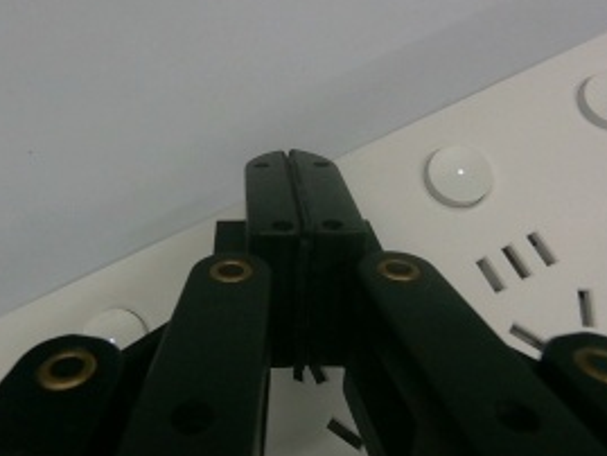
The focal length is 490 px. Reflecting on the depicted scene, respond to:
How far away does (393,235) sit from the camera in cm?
11.1

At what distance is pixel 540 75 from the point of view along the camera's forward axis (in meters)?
0.12

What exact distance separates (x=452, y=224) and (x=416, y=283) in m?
0.04

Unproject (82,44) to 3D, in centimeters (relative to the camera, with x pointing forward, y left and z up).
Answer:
(16.3, 7.8, 6.5)

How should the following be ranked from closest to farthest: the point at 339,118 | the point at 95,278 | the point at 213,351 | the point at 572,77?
the point at 213,351 → the point at 95,278 → the point at 572,77 → the point at 339,118

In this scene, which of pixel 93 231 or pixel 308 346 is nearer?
pixel 308 346

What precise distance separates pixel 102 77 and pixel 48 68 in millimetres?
20

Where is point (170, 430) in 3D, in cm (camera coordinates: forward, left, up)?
(4.9, 1.4, -2.0)

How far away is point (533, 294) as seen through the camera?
108 mm

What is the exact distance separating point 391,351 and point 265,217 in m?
0.03

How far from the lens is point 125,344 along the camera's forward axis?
9.8 cm

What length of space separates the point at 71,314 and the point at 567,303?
0.342 feet

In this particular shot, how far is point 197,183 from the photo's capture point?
147mm

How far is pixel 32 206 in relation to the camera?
5.64 inches

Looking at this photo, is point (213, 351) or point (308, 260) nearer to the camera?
point (213, 351)

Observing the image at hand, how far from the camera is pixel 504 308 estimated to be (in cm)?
10.7

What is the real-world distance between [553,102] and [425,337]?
3.35 inches

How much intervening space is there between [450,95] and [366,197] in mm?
66

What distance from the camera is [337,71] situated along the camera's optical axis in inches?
6.37

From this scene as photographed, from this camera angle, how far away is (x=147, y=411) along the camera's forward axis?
5.1 centimetres

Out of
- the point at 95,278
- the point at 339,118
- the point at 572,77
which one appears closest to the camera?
the point at 95,278

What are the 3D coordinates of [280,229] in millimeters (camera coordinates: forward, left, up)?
(85, 4, 0)
